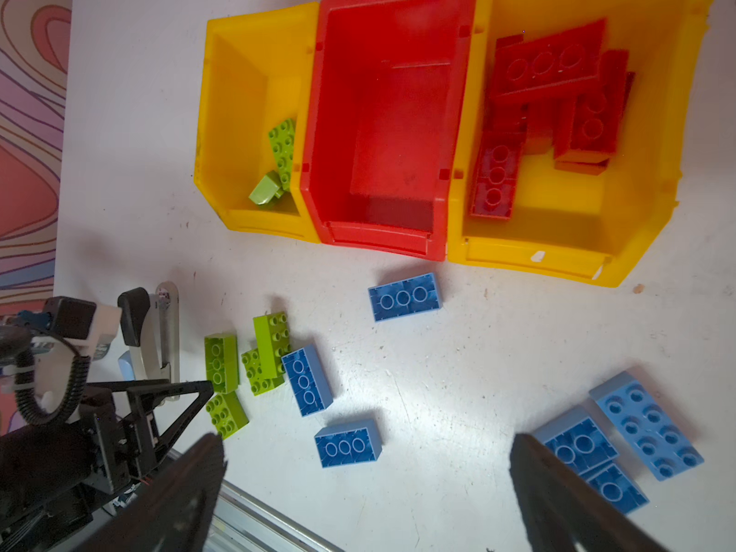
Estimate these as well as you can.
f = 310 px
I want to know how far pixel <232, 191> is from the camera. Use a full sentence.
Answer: Seen from the camera, pixel <232, 191> lies at a depth of 333 millimeters.
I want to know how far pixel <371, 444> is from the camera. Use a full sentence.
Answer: Seen from the camera, pixel <371, 444> lies at a depth of 301 millimeters.
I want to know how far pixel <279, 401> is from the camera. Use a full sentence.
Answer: Seen from the camera, pixel <279, 401> lies at a depth of 366 millimeters.
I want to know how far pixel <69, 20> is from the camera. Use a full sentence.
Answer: Seen from the camera, pixel <69, 20> lies at a depth of 526 millimeters.
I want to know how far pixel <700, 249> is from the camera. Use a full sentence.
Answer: Seen from the camera, pixel <700, 249> lies at a depth of 229 millimeters.
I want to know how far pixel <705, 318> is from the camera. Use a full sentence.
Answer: Seen from the camera, pixel <705, 318> lies at a depth of 230 millimeters.
